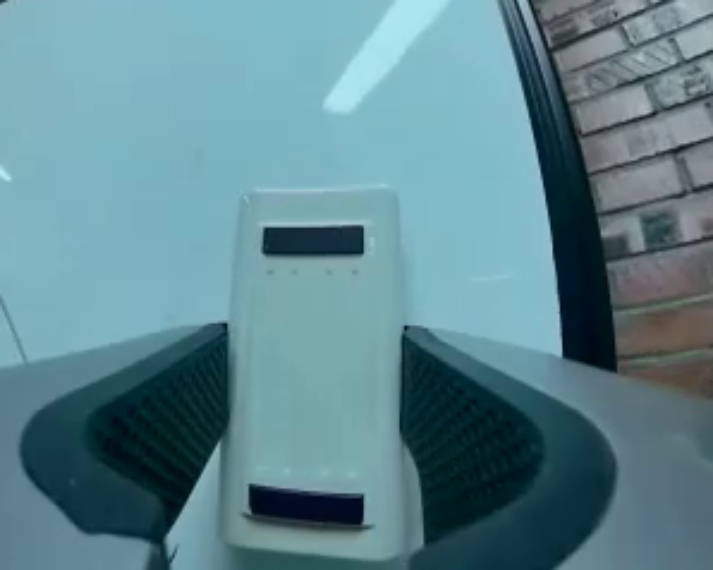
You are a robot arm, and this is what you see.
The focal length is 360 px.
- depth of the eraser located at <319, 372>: 104 millimetres
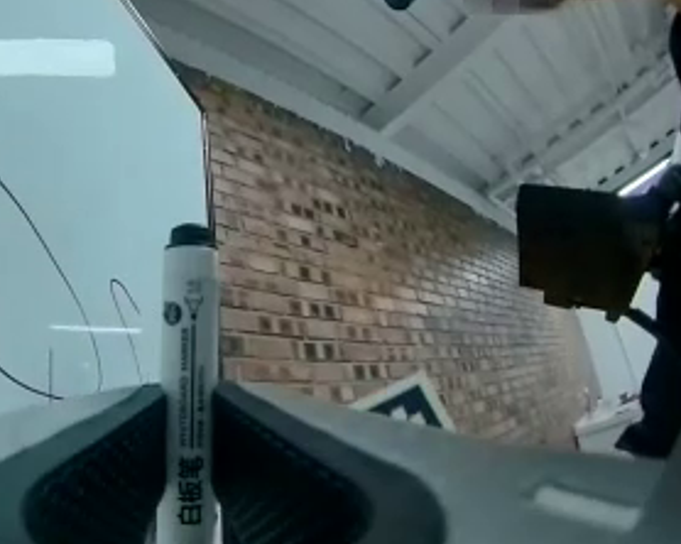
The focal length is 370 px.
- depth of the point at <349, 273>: 1485 millimetres
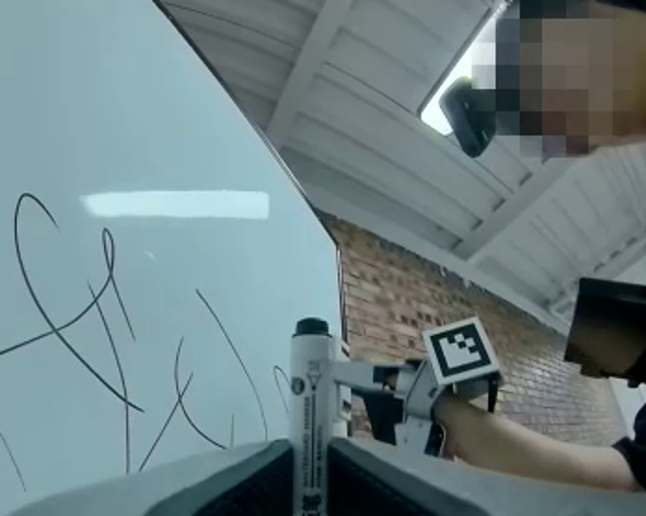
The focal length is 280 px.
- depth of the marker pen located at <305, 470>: 85 millimetres
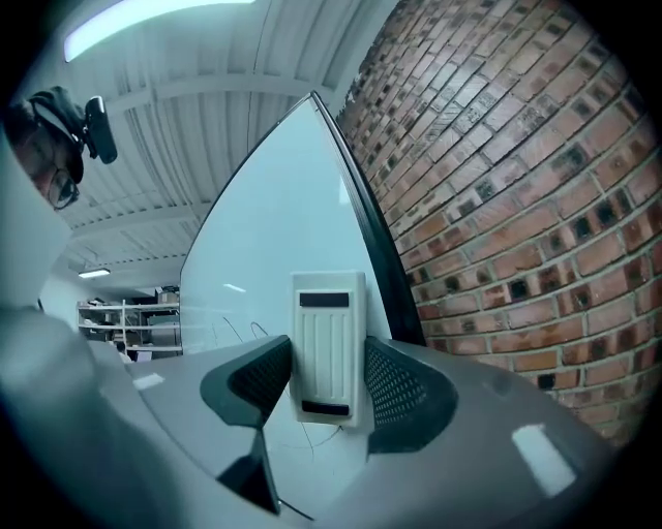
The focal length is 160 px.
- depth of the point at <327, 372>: 87 millimetres
